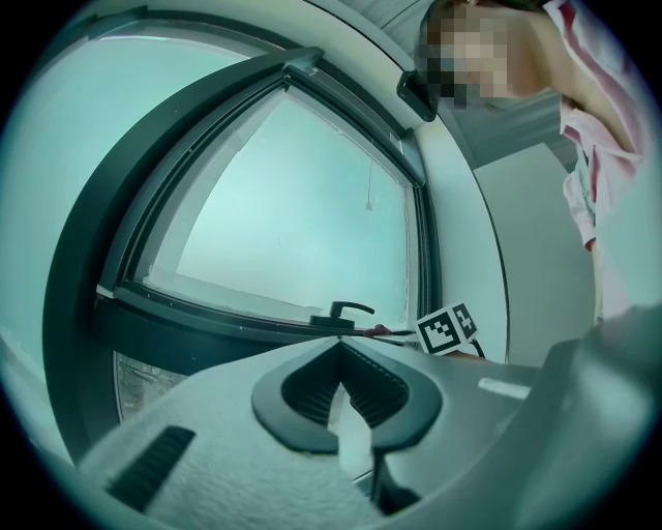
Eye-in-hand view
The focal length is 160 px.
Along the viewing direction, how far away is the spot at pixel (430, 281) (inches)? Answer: 22.8 in.
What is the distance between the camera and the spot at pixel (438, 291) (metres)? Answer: 0.562 m.
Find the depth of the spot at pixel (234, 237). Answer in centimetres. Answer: 28.4 cm.
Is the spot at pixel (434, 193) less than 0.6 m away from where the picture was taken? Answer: Nope.
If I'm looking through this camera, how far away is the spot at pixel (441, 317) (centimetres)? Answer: 20.0 cm.
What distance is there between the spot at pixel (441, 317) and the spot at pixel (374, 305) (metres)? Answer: 0.292 m.
